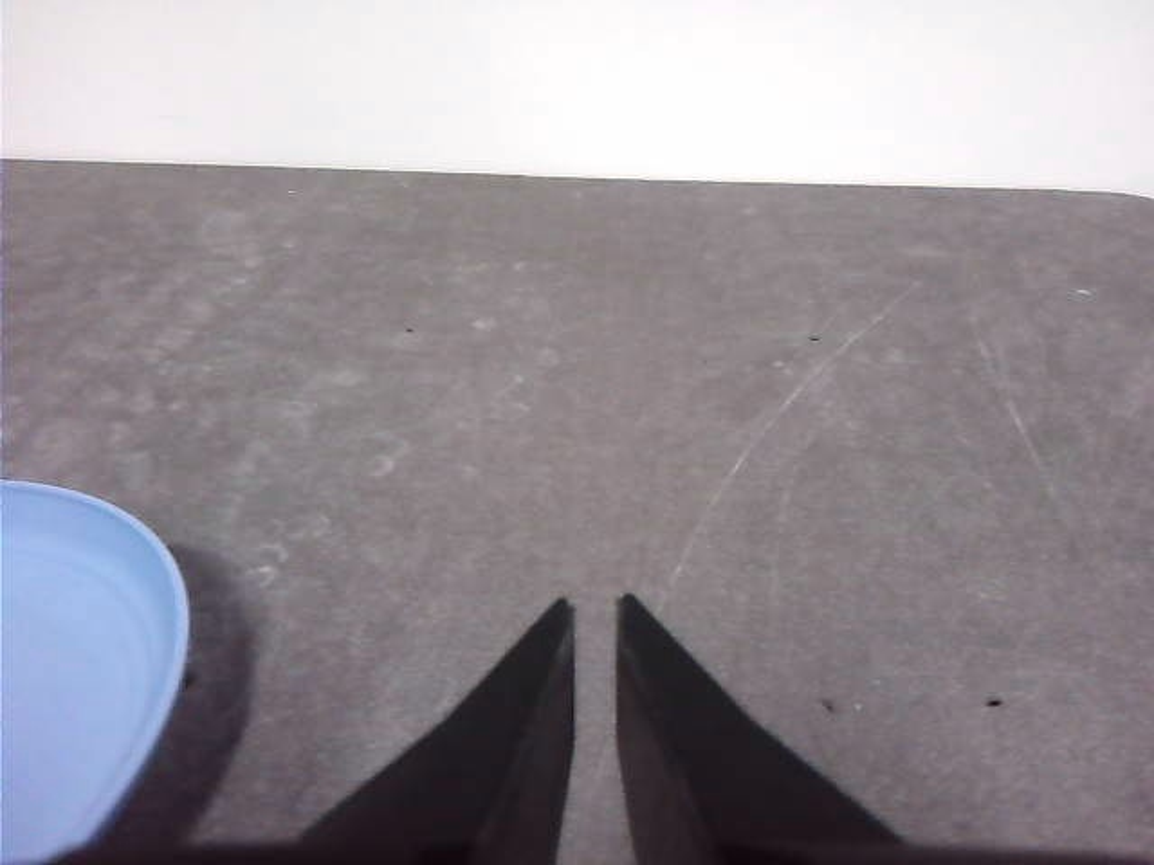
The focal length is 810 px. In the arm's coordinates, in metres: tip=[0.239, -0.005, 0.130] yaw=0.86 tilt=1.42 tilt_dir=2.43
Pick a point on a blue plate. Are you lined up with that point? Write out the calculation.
Blue plate: at (74, 667)
Where the gripper would land if lowered straight down: below the picture
Offset right in the picture ≈ -0.159 m
Offset up in the picture ≈ 0.087 m
Picture right, in the arm's axes = (cos(yaw), sin(yaw)) = (cos(0.86), sin(0.86)) = (0.652, 0.758)
Picture up, in the arm's axes = (-sin(yaw), cos(yaw)) = (-0.758, 0.652)
Move = offset right × picture right + offset up × picture up = -0.159 × (0.652, 0.758) + 0.087 × (-0.758, 0.652) = (-0.170, -0.064) m
Goal = tip + move = (0.239, -0.005) + (-0.170, -0.064) = (0.069, -0.069) m
Length of the move = √((-0.170)² + (-0.064)²) = 0.182 m
Lined up (within 0.02 m)? 0.182 ≥ 0.02, so no
